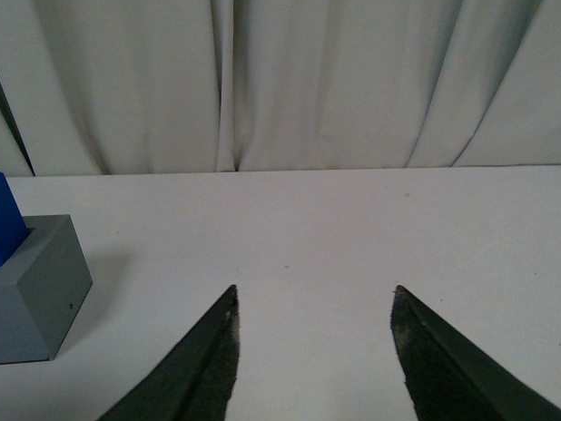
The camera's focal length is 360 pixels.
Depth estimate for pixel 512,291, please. about 360mm
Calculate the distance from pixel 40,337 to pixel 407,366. about 289mm
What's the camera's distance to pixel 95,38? about 467mm
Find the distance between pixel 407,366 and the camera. about 89mm
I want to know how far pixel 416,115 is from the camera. about 559mm
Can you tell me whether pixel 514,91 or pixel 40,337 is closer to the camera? pixel 40,337
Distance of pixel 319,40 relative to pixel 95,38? about 292mm
